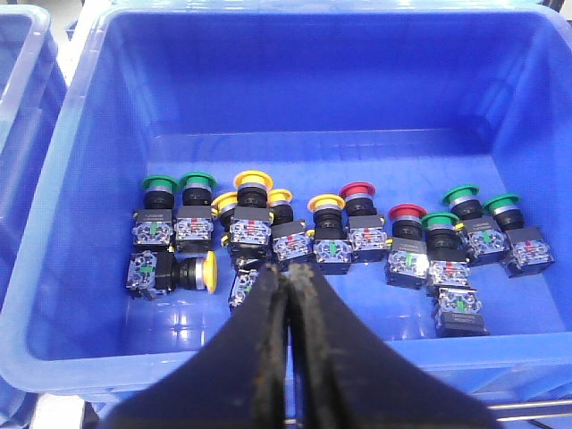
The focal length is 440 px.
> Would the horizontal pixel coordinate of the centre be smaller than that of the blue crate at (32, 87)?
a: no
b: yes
a
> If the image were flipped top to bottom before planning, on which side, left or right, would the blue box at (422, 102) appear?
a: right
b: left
a
